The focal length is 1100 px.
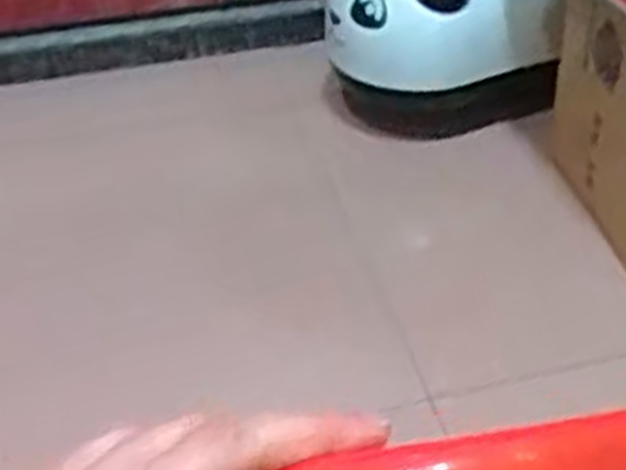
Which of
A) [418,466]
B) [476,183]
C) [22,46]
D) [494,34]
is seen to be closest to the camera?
[418,466]

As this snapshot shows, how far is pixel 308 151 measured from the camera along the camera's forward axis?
4.853 feet

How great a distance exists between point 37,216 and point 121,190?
121mm

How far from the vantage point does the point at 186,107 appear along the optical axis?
1470mm

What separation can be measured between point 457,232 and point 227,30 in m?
0.456

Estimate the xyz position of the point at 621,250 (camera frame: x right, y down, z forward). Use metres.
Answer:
(0.331, 0.016, 1.162)

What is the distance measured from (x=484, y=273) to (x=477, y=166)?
0.488ft

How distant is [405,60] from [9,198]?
0.562 meters

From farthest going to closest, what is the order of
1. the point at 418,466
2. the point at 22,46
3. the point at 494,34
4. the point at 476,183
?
the point at 22,46 > the point at 476,183 > the point at 494,34 > the point at 418,466

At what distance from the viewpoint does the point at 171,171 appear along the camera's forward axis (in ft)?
4.922

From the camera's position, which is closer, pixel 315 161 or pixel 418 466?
pixel 418 466

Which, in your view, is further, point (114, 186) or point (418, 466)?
point (114, 186)

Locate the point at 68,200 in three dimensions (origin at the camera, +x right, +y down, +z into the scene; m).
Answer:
(-0.330, -0.046, 1.511)

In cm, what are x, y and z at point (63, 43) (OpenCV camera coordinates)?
(-35.9, -27.5, 161.8)

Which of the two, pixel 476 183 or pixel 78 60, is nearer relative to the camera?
pixel 476 183

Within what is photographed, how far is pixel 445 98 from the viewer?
1.380 meters

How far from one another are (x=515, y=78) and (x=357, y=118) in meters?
0.222

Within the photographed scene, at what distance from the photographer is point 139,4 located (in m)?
1.577

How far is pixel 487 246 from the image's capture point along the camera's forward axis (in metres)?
1.466

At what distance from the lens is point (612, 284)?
56.58 inches

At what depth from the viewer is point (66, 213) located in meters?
1.515

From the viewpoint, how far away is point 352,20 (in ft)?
4.441

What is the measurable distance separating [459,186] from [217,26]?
0.439m
